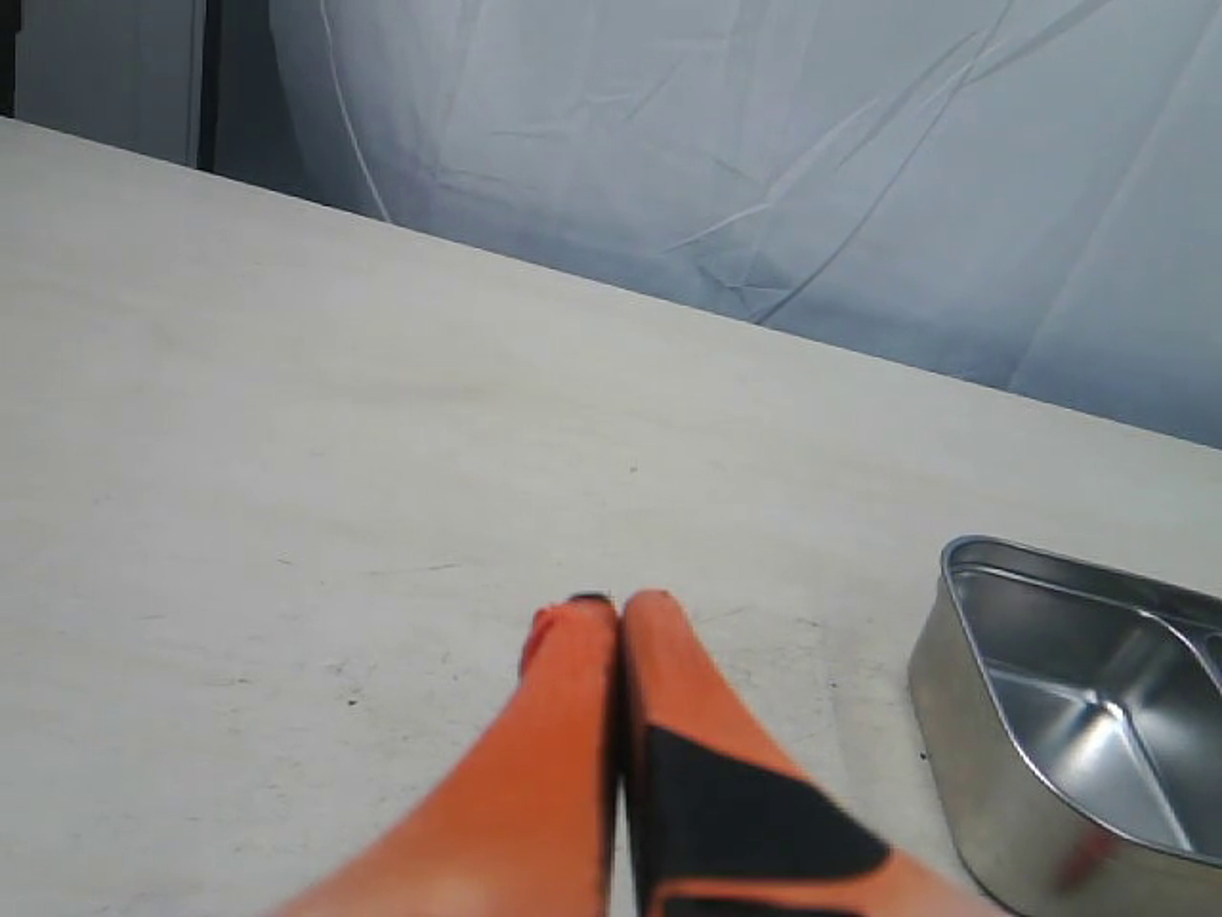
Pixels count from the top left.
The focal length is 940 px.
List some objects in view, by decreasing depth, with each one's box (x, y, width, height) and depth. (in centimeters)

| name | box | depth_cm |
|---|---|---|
| translucent plastic sheet | [271, 0, 951, 445] | 71.6 |
| silver metal container | [909, 537, 313, 380] | 42.5 |

